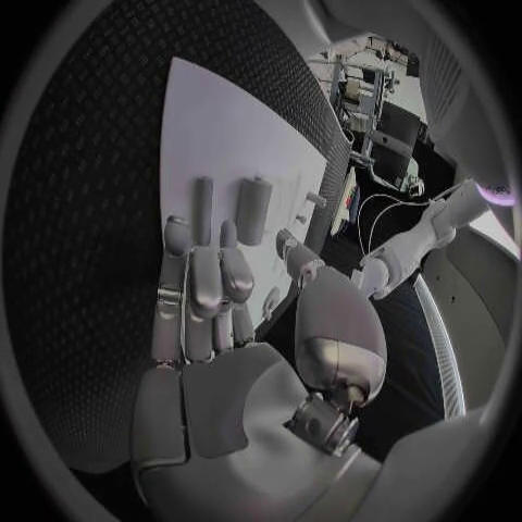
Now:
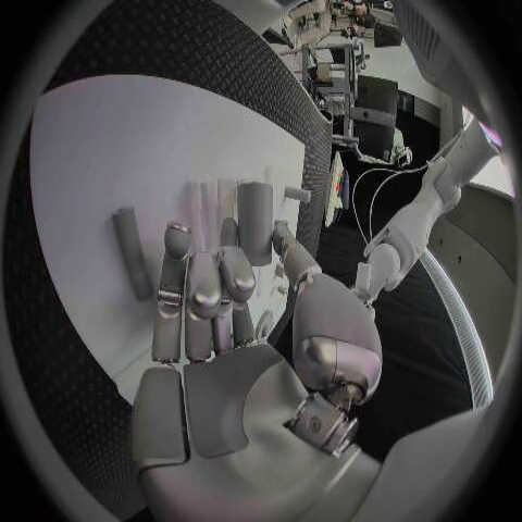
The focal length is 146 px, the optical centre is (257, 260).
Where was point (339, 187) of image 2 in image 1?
[349, 201]
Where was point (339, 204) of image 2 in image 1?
[347, 217]
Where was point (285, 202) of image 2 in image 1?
[305, 203]
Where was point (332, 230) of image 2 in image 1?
[336, 239]
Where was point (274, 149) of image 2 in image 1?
[303, 159]
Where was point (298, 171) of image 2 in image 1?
[317, 180]
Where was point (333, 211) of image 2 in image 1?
[340, 222]
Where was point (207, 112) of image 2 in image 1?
[268, 124]
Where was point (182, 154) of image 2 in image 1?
[249, 150]
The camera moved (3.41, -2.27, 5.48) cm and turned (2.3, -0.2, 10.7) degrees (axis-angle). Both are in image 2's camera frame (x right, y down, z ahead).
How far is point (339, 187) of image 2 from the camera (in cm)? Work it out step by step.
Same point in image 1: (349, 201)
Lens distortion: too large to triangulate
Depth ≈ 122.6 cm
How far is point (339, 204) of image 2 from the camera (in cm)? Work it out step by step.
Same point in image 1: (347, 217)
Lens distortion: too large to triangulate
Depth ≈ 126.2 cm
